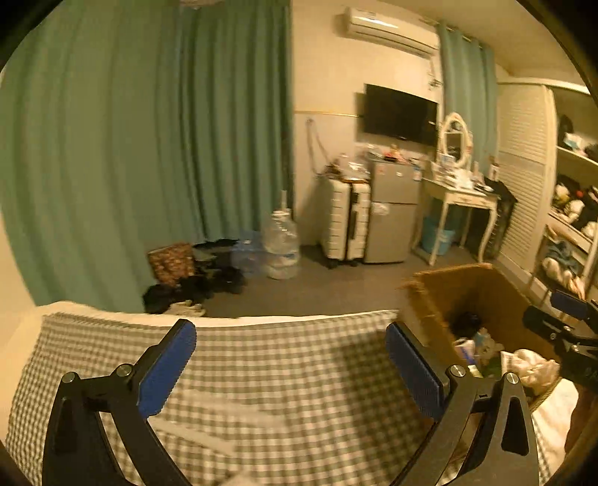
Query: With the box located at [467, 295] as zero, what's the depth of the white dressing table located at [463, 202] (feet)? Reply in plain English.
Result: The white dressing table located at [463, 202] sits 3.5 ft further back.
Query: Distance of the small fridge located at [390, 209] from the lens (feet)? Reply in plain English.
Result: Maybe 5.0 ft.
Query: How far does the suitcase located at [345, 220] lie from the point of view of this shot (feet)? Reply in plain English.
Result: 5.0 ft.
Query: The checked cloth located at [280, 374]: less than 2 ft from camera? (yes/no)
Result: Yes.
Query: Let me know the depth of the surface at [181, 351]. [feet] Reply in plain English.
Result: Around 0.3 ft.
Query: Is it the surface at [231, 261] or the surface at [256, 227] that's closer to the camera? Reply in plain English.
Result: The nearer one is the surface at [231, 261].
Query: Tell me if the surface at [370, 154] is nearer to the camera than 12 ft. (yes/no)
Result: Yes.
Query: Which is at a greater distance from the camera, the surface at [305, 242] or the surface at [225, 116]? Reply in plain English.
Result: The surface at [305, 242] is further away.
